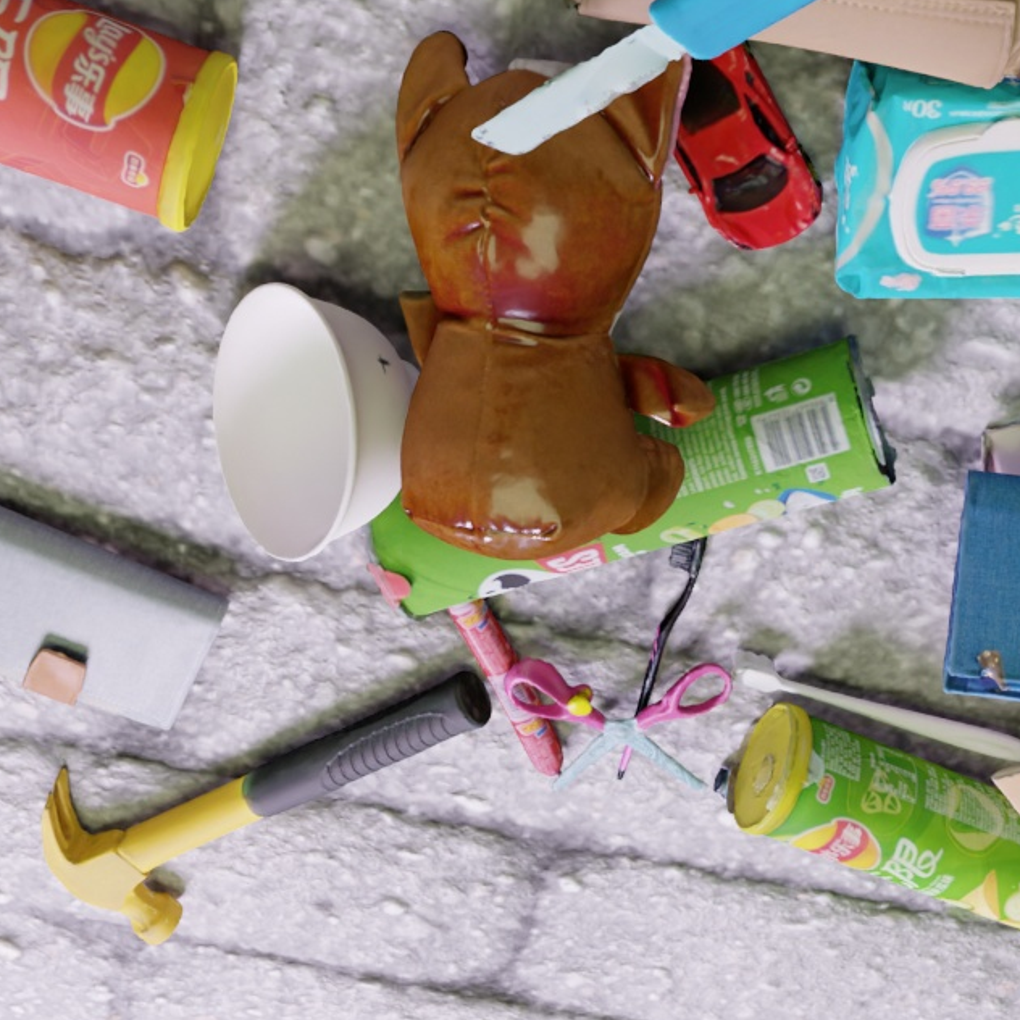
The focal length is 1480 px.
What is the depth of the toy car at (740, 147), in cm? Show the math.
Edges: (693, 62), (788, 241)
Physical span: about 8.1 cm
Span in pixels = sqrt((788 - 693)^2 + (241 - 62)^2) = 203 px
Depth = focal length * physical span / span in pixels = 1480 * 8.1 / 203 = 59.1 cm
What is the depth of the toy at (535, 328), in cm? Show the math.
Edges: (529, 71), (539, 559)
Physical span: about 19.0 cm
Span in pixels = sqrt((539 - 529)^2 + (559 - 71)^2) = 488 px
Depth = focal length * physical span / span in pixels = 1480 * 19.0 / 488 = 57.6 cm
